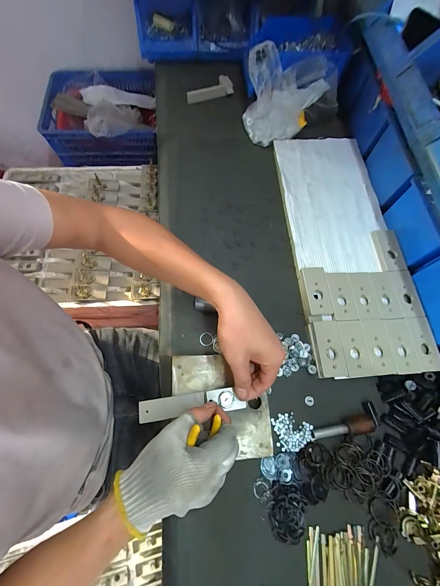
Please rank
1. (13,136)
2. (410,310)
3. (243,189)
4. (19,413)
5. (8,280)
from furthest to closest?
1. (13,136)
2. (243,189)
3. (410,310)
4. (8,280)
5. (19,413)

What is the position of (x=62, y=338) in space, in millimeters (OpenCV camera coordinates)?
(-256, 73, 401)

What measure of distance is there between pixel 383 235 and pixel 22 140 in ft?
5.70

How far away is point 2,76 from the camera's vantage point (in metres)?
1.11

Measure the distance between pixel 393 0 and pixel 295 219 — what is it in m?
0.45

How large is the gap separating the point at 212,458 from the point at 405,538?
0.33 meters

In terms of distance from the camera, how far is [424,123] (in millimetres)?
384

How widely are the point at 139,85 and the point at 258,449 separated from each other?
135.2cm

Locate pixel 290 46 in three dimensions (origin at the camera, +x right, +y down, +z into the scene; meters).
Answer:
(0.199, -0.692, 0.693)

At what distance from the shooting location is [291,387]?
16.36 inches

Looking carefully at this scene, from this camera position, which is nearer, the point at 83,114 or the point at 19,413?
the point at 19,413

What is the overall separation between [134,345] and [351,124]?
750 millimetres

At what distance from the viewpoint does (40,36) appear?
0.94m

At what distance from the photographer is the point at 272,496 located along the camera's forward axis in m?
0.36

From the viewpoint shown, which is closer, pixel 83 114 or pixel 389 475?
pixel 389 475

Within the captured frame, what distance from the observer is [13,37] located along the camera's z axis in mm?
968

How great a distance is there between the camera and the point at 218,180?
59.9 cm

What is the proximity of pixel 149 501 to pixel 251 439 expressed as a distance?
16.5cm

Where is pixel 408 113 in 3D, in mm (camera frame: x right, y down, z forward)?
(306, -292, 401)

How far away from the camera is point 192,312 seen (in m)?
0.45

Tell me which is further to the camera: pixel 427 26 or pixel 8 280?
pixel 427 26

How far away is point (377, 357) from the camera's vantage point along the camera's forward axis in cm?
41.8

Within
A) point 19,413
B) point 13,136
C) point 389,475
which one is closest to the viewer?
point 19,413
